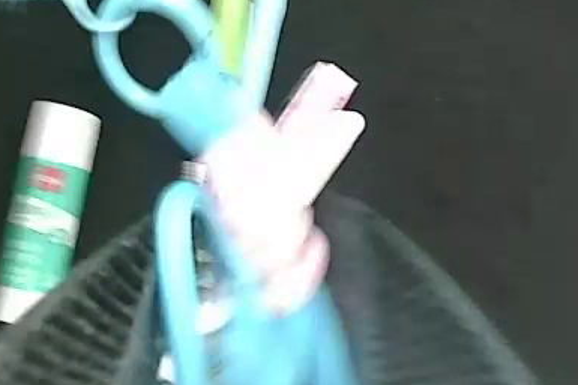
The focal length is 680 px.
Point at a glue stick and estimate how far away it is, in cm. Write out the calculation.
Position in the image: (42, 205)
Edges: (10, 208), (80, 223)
Size in pixels = √((80 - 10)² + (223 - 208)²) = 72 px
Actual size ≈ 2.8 cm
Distance = focal length × actual size / size in pixels = 680 × 2.8 / 72 = 26.4 cm
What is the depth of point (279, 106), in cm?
30.9
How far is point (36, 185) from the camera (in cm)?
25.6
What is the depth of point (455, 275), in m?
0.322
